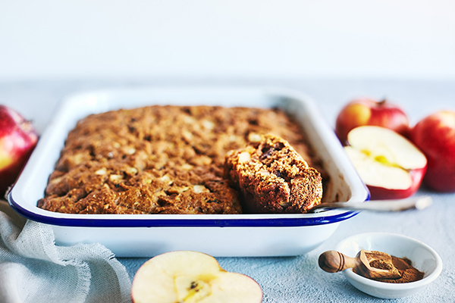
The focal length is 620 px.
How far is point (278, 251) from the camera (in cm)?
37.8
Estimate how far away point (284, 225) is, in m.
0.35
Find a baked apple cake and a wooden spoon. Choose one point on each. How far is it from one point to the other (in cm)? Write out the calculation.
Baked apple cake: at (163, 160), depth ≈ 43.4 cm
Wooden spoon: at (360, 263), depth ≈ 35.5 cm
Offset in the image plane ≈ 13.4 cm
Depth offset = 43.4 - 35.5 = 7.9 cm
Straight-line distance = √(offset in the image plane² + depth offset²) = √(13.4² + 7.9²) = 15.6 cm
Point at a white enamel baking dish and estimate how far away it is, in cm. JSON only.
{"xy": [190, 226], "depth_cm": 34.9}
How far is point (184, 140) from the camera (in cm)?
46.3
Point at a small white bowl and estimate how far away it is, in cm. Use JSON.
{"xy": [396, 250], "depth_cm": 37.7}
